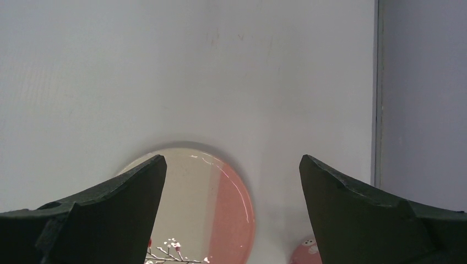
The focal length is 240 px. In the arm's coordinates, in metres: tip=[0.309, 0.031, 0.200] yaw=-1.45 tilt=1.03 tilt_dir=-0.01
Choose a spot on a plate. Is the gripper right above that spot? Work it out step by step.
Plate: at (203, 230)
Spot straight below the gripper: (206, 160)
Error right in the image ≈ -0.003 m
Error up in the image ≈ -0.094 m
Image right, in the arm's axes = (cos(yaw), sin(yaw)) = (cos(-1.45), sin(-1.45)) = (0.121, -0.993)
Image up, in the arm's axes = (-sin(yaw), cos(yaw)) = (0.993, 0.121)
Move = error right · image right + error up · image up = -0.003 · (0.121, -0.993) + (-0.094) · (0.993, 0.121) = (-0.094, -0.008) m
Target = tip + move = (0.309, 0.031) + (-0.094, -0.008) = (0.215, 0.023) m
Length of the move = √((-0.094)² + (-0.008)²) = 0.094 m
Lined up (within 0.02 m)? 0.094 ≥ 0.02, so no
